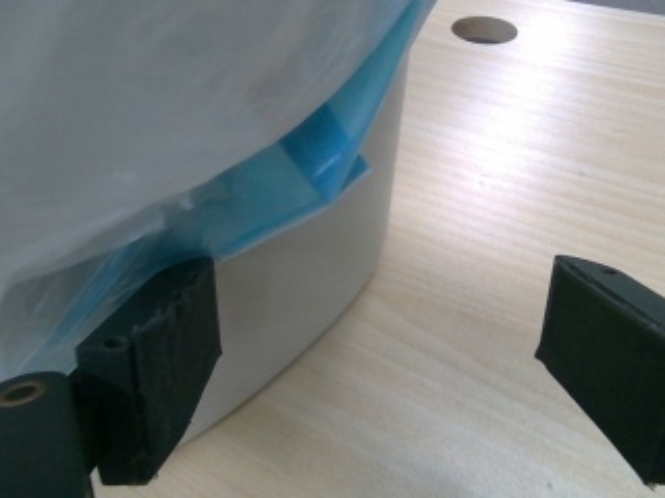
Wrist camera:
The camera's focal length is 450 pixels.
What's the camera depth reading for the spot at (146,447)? About 65 millimetres
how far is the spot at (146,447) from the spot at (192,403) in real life About 16 millimetres
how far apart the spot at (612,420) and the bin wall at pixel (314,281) About 102 millimetres
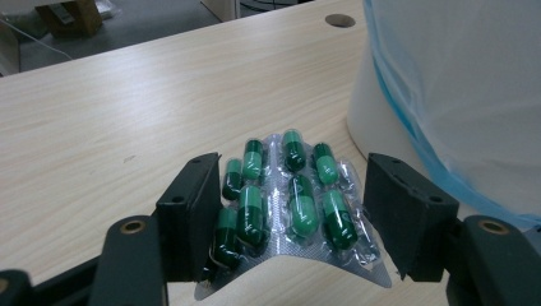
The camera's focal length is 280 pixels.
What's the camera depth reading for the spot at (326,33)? About 419 millimetres
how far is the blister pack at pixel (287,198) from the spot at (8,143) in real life About 305 millimetres
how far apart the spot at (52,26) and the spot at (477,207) About 2090 millimetres
